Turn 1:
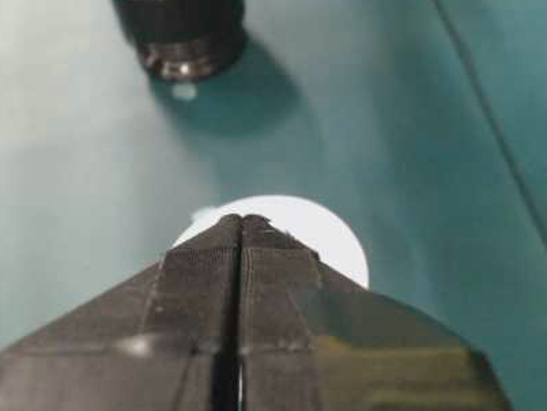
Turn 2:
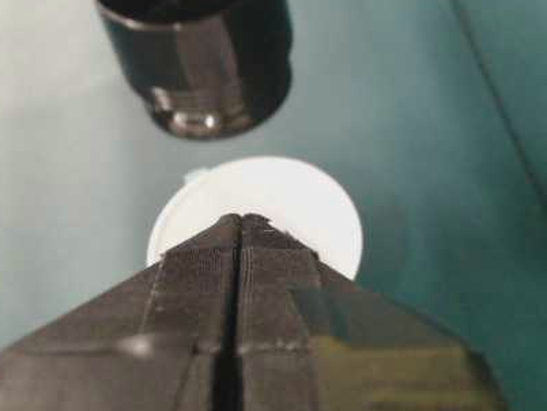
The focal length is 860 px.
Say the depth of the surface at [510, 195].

About 15.2 inches.

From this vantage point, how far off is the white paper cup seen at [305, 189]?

About 12.8 inches.

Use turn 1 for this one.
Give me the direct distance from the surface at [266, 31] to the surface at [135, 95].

About 3.4 inches.

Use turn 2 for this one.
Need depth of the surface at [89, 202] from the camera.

About 16.5 inches.

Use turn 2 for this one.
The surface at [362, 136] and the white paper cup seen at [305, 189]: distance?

About 4.0 inches.

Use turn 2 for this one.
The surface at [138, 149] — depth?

About 17.1 inches.

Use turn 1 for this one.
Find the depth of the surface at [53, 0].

About 21.7 inches.

